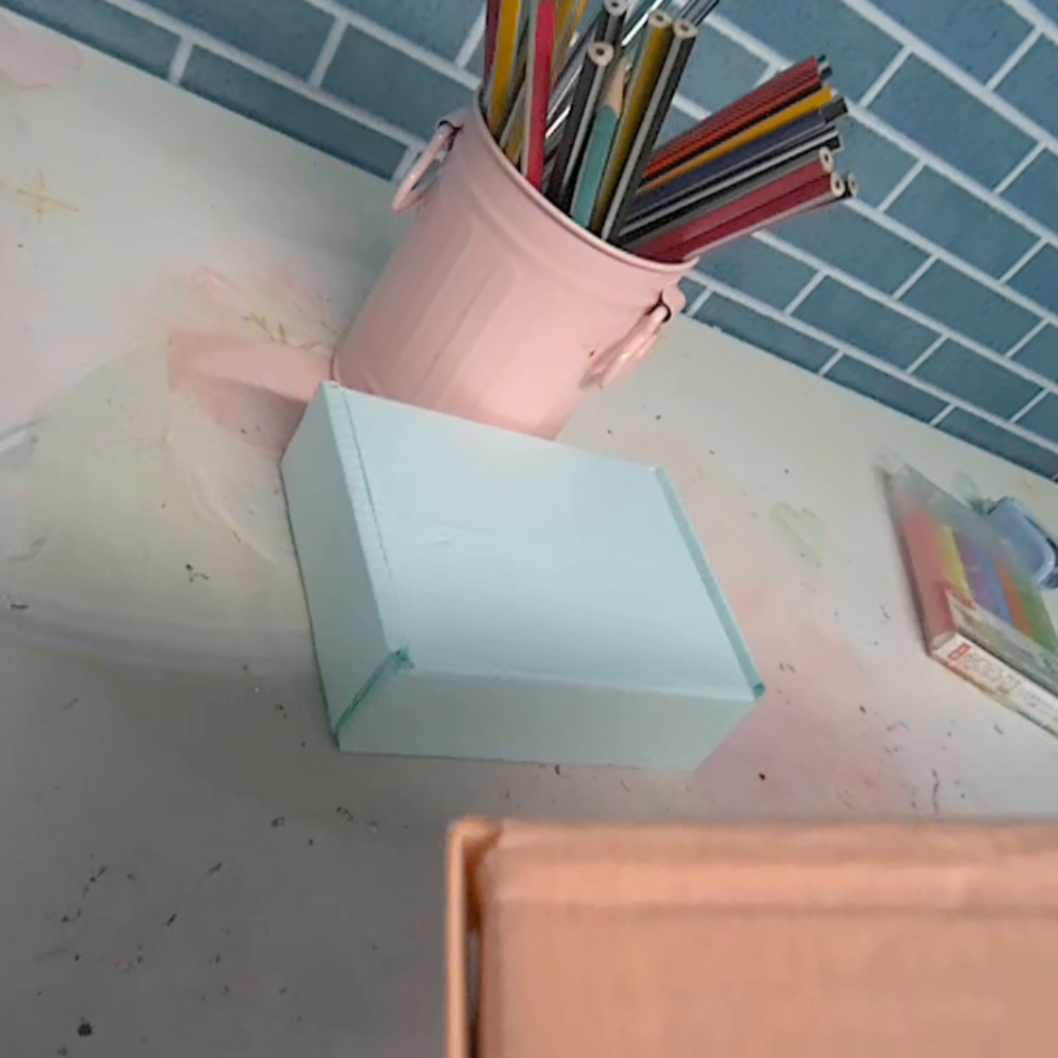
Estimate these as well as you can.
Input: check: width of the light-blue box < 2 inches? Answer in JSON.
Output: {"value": false}
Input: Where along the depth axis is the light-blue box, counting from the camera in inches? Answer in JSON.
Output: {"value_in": 13}
